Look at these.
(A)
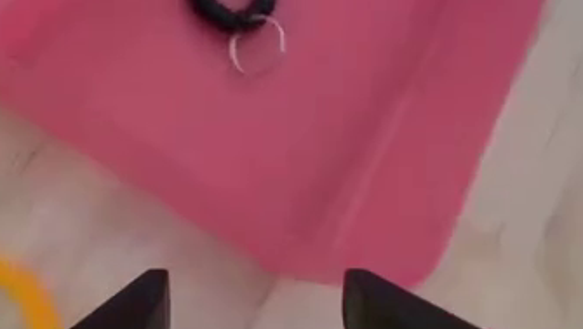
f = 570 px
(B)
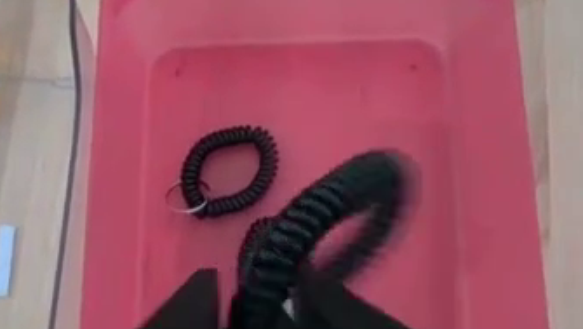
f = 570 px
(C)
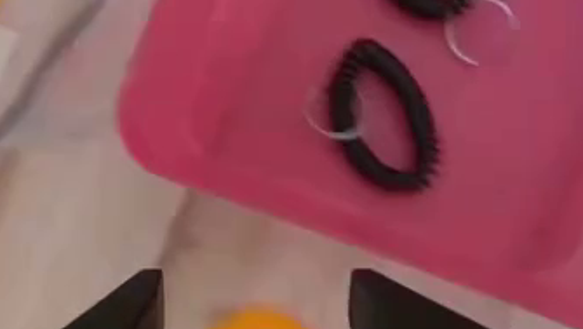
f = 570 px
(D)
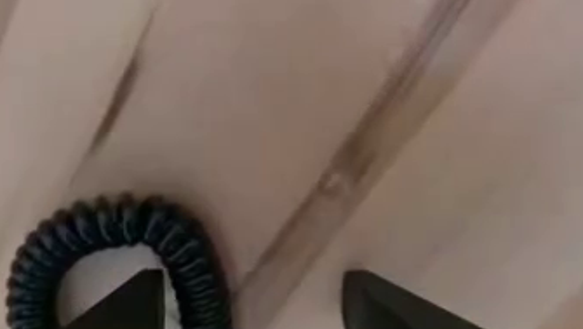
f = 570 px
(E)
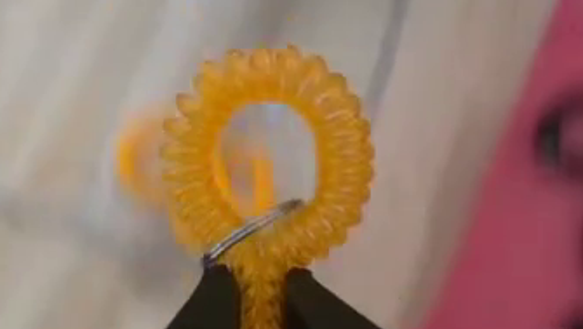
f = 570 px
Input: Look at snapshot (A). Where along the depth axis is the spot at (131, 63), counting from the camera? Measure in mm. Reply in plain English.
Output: The scene depth at the spot at (131, 63) is 232 mm.
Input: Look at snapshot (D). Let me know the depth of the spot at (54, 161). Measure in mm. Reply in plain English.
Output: Along the camera's viewing axis, the spot at (54, 161) is 101 mm out.
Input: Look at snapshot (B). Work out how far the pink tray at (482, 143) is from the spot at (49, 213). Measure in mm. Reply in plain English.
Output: distance from the pink tray at (482, 143) to the spot at (49, 213) is roughly 231 mm
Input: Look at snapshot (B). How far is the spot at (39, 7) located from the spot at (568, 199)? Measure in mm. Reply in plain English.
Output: The spot at (568, 199) lies at a distance from the spot at (39, 7) of about 321 mm.
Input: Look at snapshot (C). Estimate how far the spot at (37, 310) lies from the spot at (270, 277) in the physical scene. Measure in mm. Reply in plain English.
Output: The spot at (37, 310) lies at a distance from the spot at (270, 277) of about 102 mm.
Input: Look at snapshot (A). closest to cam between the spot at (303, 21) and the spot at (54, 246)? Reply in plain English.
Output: When the spot at (303, 21) and the spot at (54, 246) are compared by distance to the camera, the closer is the spot at (54, 246).
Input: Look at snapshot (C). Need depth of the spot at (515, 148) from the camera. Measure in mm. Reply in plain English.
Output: Relative to the camera, the spot at (515, 148) sits at a depth of 244 mm.
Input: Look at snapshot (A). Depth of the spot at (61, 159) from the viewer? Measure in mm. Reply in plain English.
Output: The spot at (61, 159) appears at a camera distance of 210 mm.
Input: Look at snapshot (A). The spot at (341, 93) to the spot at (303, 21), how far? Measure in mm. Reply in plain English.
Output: The spot at (341, 93) and the spot at (303, 21) sit about 38 mm from each other.
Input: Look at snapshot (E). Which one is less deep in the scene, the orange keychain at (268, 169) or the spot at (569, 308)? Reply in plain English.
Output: In the comparison between the orange keychain at (268, 169) and the spot at (569, 308), the closer to the camera is the spot at (569, 308).
